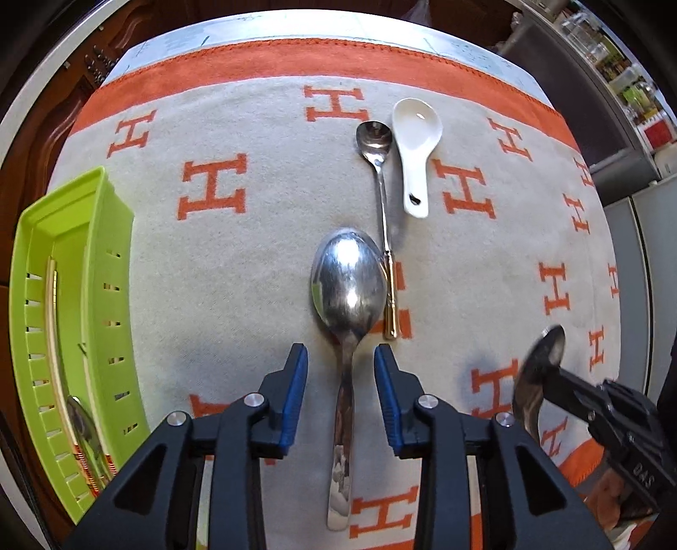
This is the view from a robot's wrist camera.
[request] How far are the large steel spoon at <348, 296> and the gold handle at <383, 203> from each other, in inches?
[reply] 2.6
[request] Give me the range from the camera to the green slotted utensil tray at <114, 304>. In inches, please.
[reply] 4.3
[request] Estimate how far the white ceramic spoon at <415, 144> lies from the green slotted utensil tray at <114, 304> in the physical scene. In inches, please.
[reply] 8.5
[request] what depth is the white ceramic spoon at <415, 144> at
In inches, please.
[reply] 6.1
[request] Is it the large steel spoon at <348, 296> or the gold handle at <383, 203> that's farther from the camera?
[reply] gold handle
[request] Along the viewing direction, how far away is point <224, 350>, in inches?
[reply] 5.2
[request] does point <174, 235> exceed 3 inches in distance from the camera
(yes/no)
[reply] Yes
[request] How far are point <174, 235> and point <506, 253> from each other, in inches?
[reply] 9.0
